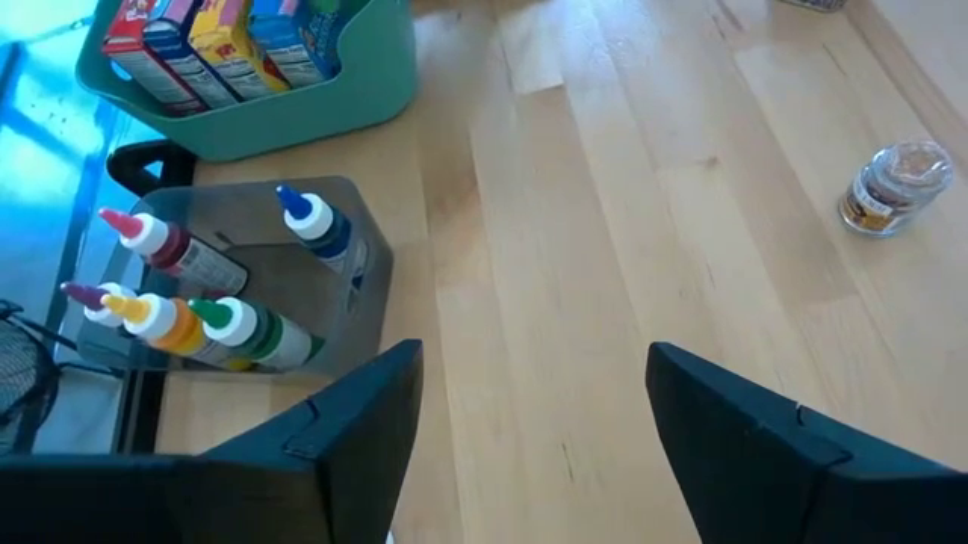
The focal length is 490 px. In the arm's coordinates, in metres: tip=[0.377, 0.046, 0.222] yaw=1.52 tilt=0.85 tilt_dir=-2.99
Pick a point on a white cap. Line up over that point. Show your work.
White cap: at (236, 331)
Going straight down, the gripper lands at: (586, 470)
Offset right in the picture ≈ -0.198 m
Offset up in the picture ≈ 0.072 m
Picture right, in the arm's axes = (cos(yaw), sin(yaw)) = (cos(1.52), sin(1.52)) = (0.051, 0.999)
Picture up, in the arm's axes = (-sin(yaw), cos(yaw)) = (-0.999, 0.051)
Move = offset right * picture right + offset up * picture up = -0.198 * (0.051, 0.999) + 0.072 * (-0.999, 0.051) = (-0.082, -0.194) m
Target = tip + move = (0.377, 0.046) + (-0.082, -0.194) = (0.295, -0.148) m
Distance to move = sqrt((-0.082)^2 + (-0.194)^2) = 0.211 m
Lined up to begin with (within 0.02 m)? 0.211 >= 0.02, so no
